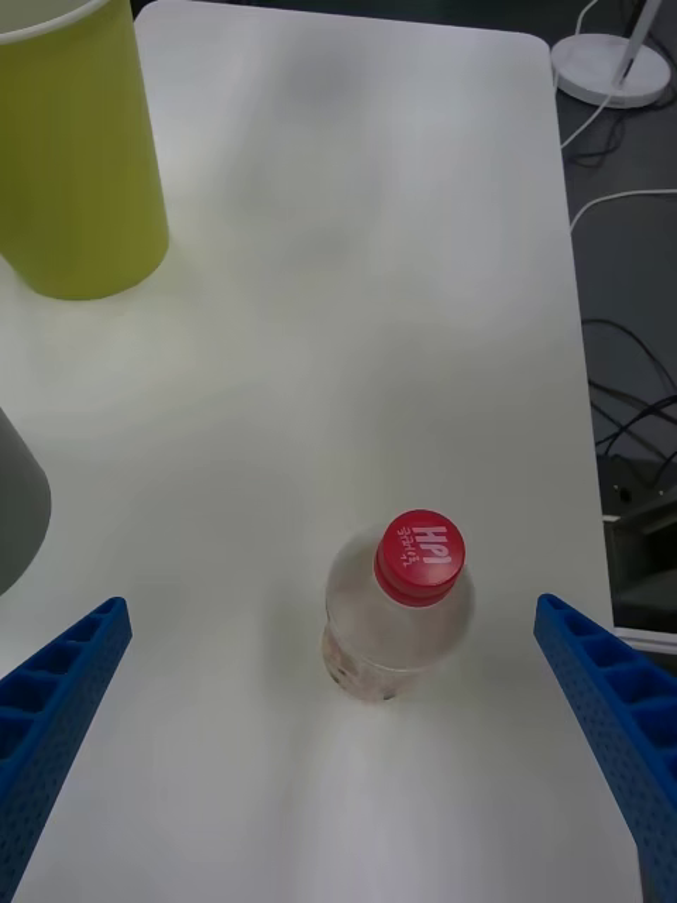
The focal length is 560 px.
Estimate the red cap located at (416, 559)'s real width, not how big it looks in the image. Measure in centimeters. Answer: 2.8 centimeters
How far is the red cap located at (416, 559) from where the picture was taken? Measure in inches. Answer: 7.6 inches
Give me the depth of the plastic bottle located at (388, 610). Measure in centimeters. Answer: 21.9 centimeters
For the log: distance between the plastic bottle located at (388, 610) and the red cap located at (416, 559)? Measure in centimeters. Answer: 3.7 centimeters
